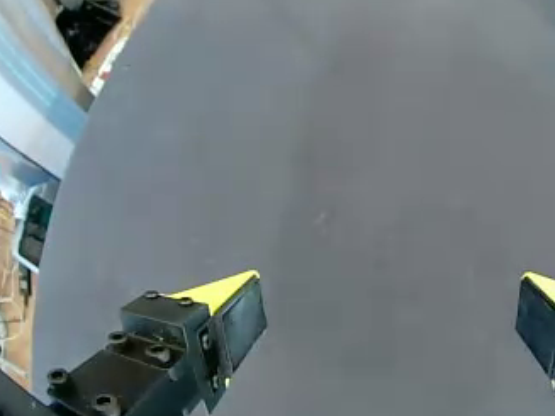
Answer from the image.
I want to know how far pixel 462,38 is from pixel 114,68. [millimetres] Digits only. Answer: 482
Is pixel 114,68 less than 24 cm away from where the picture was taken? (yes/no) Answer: No.
